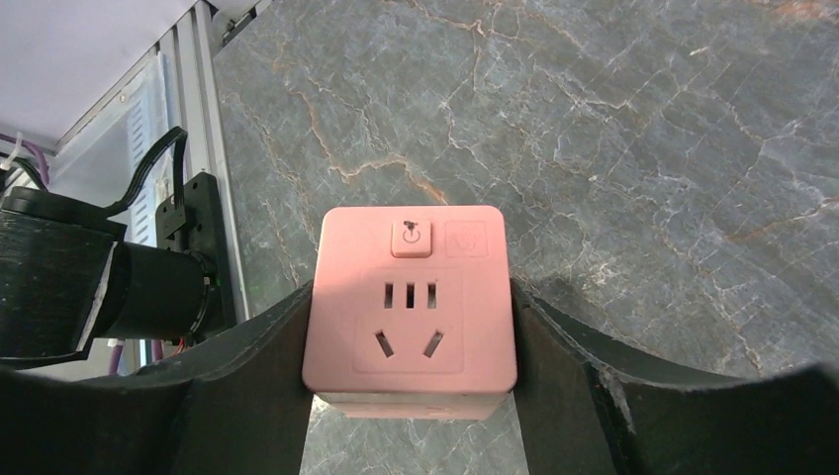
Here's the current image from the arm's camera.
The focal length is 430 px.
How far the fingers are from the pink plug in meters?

The pink plug lies roughly 0.033 meters from the fingertips.

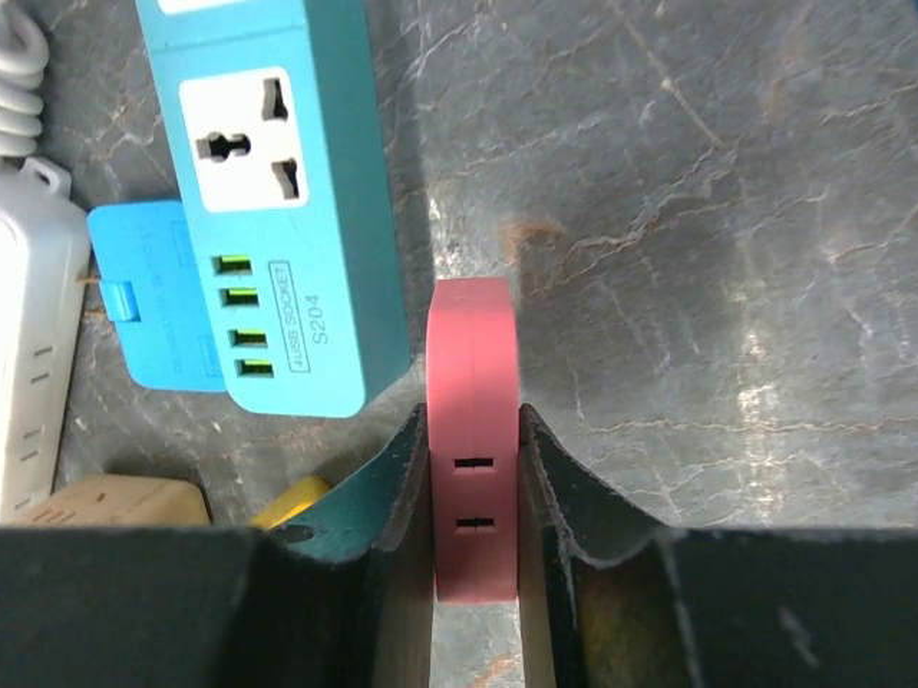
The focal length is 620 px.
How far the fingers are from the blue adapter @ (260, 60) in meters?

The blue adapter @ (260, 60) lies roughly 0.102 meters from the fingertips.

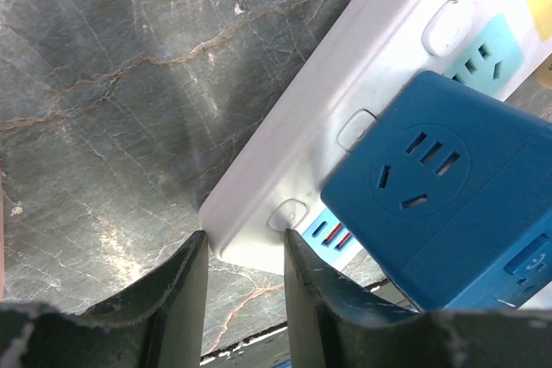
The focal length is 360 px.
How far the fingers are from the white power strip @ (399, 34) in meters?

The white power strip @ (399, 34) lies roughly 0.092 meters from the fingertips.

